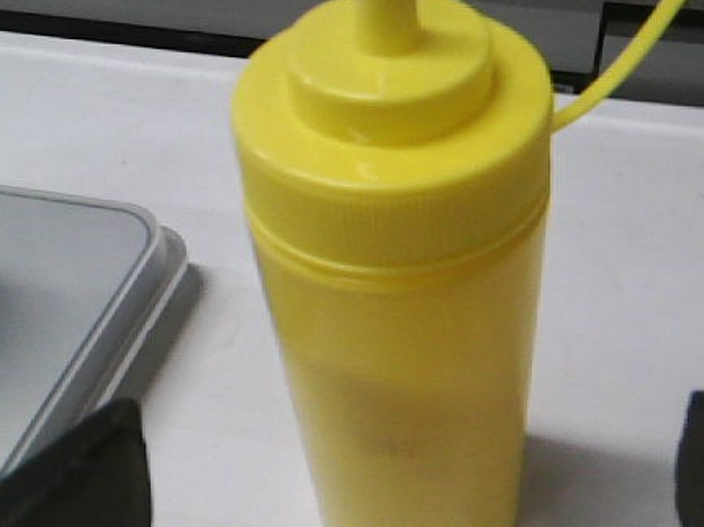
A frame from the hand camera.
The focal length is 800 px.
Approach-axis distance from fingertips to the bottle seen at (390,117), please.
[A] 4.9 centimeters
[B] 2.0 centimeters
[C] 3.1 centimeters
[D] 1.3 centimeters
C
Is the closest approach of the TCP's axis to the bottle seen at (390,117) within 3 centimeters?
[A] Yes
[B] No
B
